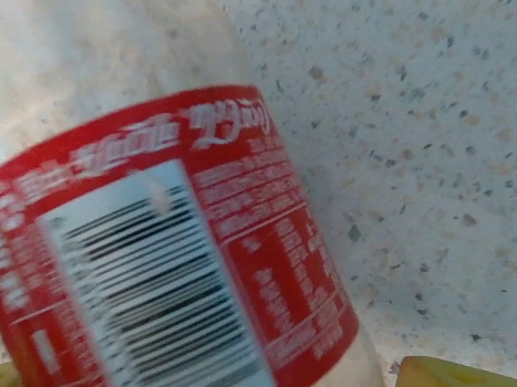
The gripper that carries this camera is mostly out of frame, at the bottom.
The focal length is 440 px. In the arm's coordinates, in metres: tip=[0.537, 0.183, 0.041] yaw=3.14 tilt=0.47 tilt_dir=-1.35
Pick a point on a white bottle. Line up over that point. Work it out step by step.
White bottle: pixel (39, 42)
Where the gripper would land: (222, 379)
Offset right in the image ≈ -0.022 m
Offset up in the image ≈ 0.060 m
Image right, in the arm's axes = (cos(yaw), sin(yaw)) = (cos(3.14), sin(3.14)) = (-1.000, 0.002)
Image up, in the arm's axes = (-sin(yaw), cos(yaw)) = (-0.002, -1.000)
Move = offset right * image right + offset up * image up = -0.022 * (-1.000, 0.002) + 0.060 * (-0.002, -1.000) = (0.022, -0.060) m
Goal = tip + move = (0.537, 0.183) + (0.022, -0.060) = (0.559, 0.123) m
Length of the move = sqrt(0.022^2 + (-0.060)^2) = 0.064 m
Lined up already (within 0.02 m)? 0.064 >= 0.02, so no
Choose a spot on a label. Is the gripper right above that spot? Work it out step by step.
Label: pixel (168, 302)
Where the gripper would land: (222, 379)
Offset right in the image ≈ -0.002 m
Offset up in the image ≈ 0.024 m
Image right, in the arm's axes = (cos(yaw), sin(yaw)) = (cos(3.14), sin(3.14)) = (-1.000, 0.002)
Image up, in the arm's axes = (-sin(yaw), cos(yaw)) = (-0.002, -1.000)
Move = offset right * image right + offset up * image up = -0.002 * (-1.000, 0.002) + 0.024 * (-0.002, -1.000) = (0.002, -0.024) m
Goal = tip + move = (0.537, 0.183) + (0.002, -0.024) = (0.539, 0.159) m
Length of the move = sqrt(0.002^2 + (-0.024)^2) = 0.024 m
Lined up (within 0.02 m)? 0.024 >= 0.02, so no
